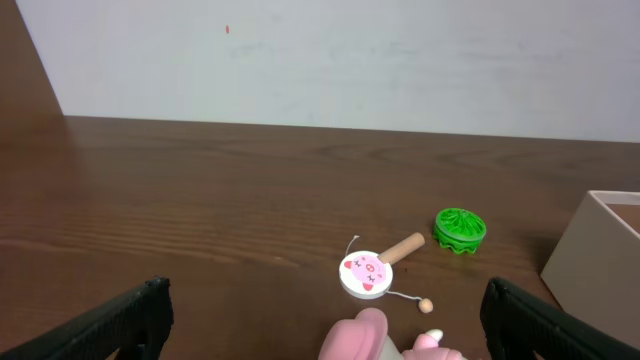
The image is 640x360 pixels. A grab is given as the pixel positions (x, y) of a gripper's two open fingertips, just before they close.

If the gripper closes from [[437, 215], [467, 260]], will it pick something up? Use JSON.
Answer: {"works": true}

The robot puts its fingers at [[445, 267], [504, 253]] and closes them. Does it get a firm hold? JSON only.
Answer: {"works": false, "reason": "misses"}

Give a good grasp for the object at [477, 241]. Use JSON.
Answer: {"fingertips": [[424, 225], [491, 247]]}

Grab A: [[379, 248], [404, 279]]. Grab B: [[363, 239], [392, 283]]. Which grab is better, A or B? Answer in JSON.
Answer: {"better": "A", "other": "finger_hits_object"}

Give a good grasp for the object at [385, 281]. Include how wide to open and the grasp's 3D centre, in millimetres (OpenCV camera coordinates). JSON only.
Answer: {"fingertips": [[359, 245], [398, 309]], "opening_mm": 83, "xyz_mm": [52, 89, 311]}

